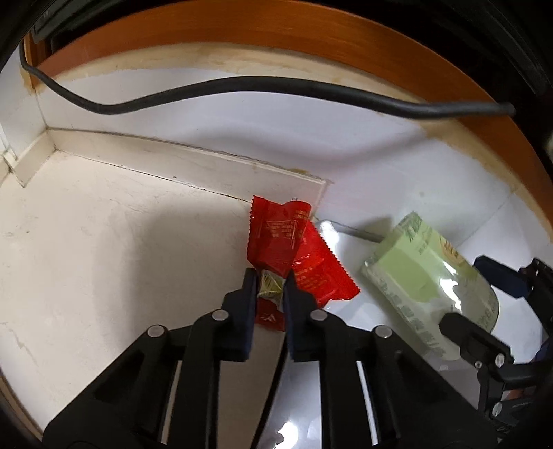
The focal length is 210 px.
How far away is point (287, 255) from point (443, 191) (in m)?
0.128

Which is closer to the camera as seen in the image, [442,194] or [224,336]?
[224,336]

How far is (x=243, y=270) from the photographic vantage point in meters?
0.133

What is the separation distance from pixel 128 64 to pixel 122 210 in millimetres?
123

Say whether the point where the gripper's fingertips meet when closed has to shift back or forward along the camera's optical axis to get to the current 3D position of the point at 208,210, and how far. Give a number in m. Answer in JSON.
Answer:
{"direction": "forward", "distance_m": 0.027}

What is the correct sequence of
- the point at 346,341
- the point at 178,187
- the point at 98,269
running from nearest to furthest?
the point at 346,341, the point at 98,269, the point at 178,187

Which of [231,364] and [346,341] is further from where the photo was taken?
[231,364]

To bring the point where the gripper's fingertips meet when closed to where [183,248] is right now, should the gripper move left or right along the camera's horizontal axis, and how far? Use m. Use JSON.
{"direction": "left", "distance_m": 0.061}

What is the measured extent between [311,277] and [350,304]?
40mm

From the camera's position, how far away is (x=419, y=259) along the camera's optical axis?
0.102 metres

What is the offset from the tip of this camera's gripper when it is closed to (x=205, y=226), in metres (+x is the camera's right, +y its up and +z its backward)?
(-0.048, 0.029, -0.019)

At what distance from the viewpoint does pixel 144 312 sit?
0.107 meters

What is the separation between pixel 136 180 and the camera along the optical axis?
16.8 centimetres

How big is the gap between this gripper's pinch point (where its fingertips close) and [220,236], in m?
0.044

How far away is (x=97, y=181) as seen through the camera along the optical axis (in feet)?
0.536

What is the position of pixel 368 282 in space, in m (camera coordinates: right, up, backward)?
(0.070, -0.047, -0.139)

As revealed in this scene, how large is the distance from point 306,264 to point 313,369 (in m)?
0.066

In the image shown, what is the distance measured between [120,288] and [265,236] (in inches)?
4.14

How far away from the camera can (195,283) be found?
124mm

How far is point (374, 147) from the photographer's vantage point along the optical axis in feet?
0.394

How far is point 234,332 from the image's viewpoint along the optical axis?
0.070 meters

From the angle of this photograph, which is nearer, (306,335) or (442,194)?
(306,335)

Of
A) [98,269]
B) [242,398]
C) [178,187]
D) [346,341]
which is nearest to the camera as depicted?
[346,341]

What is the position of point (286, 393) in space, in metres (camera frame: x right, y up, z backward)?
(0.008, -0.100, -0.090)

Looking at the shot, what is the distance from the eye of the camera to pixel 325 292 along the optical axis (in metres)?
0.113

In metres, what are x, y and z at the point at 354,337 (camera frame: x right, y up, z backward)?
(0.032, -0.046, -0.069)

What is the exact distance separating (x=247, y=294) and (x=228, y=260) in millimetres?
48
